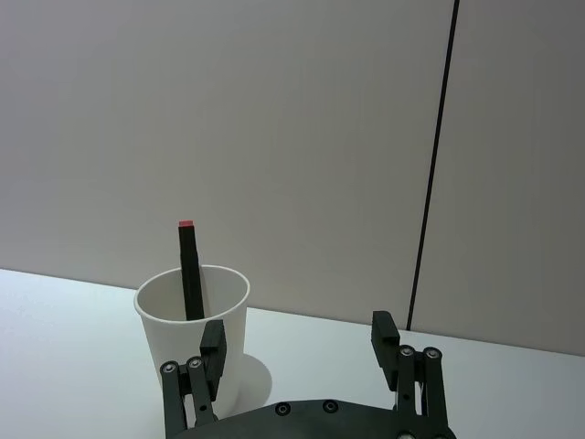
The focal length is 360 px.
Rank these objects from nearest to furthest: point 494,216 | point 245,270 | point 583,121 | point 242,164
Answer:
1. point 583,121
2. point 494,216
3. point 242,164
4. point 245,270

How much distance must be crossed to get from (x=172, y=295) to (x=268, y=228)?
0.487ft

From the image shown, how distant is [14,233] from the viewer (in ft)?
1.698

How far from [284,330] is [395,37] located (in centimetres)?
33.0

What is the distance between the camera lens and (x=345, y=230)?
40.4 centimetres

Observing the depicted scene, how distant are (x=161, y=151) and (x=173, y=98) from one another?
64mm

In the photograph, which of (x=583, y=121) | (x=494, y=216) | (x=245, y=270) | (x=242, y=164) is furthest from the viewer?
(x=245, y=270)

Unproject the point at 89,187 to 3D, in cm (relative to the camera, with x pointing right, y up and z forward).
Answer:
(-26.2, 4.3, 46.6)

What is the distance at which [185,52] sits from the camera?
38.0cm

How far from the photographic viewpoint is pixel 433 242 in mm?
384

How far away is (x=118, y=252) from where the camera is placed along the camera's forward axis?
492mm

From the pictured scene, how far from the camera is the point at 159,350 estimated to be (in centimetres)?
25.9

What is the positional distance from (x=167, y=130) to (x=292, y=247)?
198mm

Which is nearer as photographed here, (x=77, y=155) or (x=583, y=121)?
(x=583, y=121)

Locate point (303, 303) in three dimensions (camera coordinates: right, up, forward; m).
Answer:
(0.016, -0.104, 0.448)

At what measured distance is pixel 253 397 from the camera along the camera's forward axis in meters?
0.333

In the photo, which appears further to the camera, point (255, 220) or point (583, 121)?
point (255, 220)

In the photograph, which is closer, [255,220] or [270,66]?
[270,66]

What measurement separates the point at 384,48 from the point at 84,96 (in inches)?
13.56

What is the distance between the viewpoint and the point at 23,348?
0.390 meters

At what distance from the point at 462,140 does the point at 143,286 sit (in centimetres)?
31.7

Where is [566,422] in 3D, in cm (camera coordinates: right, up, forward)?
(23.7, -17.4, 30.7)

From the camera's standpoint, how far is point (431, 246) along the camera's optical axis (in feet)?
1.267
